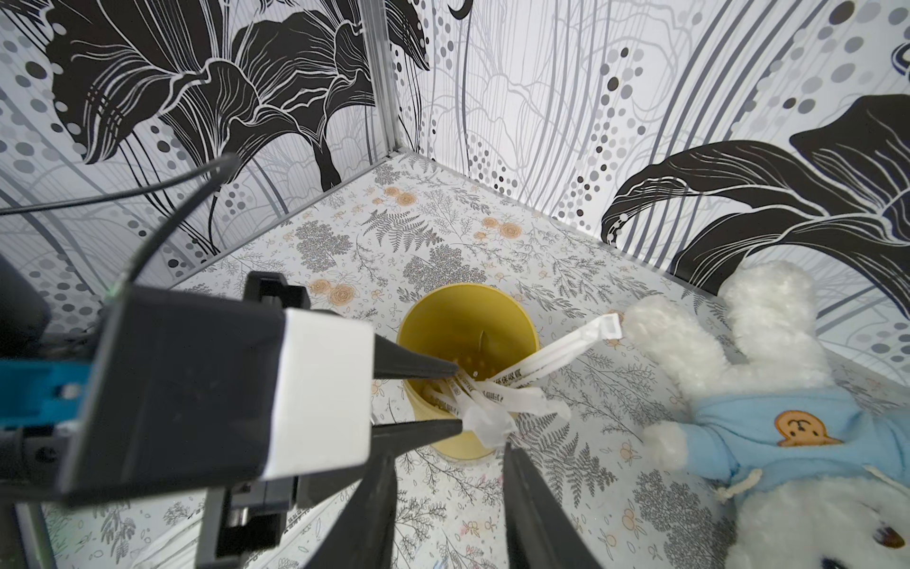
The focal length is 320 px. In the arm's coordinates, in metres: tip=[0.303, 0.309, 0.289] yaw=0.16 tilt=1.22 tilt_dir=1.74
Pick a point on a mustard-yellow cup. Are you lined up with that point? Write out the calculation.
Mustard-yellow cup: at (463, 315)
Spot straight below the gripper: (457, 562)
Error right in the picture ≈ 0.007 m
Error up in the picture ≈ 0.170 m
Picture right, in the arm's axes = (cos(yaw), sin(yaw)) = (cos(0.16), sin(0.16)) = (0.987, 0.159)
Picture up, in the arm's axes = (-sin(yaw), cos(yaw)) = (-0.159, 0.987)
Move = error right × picture right + error up × picture up = 0.007 × (0.987, 0.159) + 0.170 × (-0.159, 0.987) = (-0.020, 0.169) m
Target = tip + move = (0.303, 0.309) + (-0.020, 0.169) = (0.283, 0.478) m
Length of the move = √((-0.020)² + 0.169²) = 0.170 m
Lined up (within 0.02 m)? 0.170 ≥ 0.02, so no
